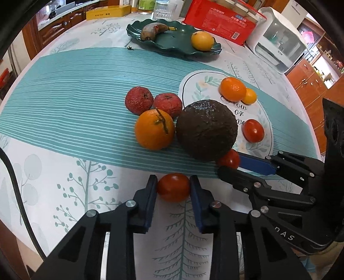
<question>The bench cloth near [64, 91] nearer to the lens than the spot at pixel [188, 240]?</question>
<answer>Nope.</answer>
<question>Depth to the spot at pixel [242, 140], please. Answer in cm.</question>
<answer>18.0</answer>
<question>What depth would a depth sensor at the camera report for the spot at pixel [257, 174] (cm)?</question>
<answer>16.3</answer>
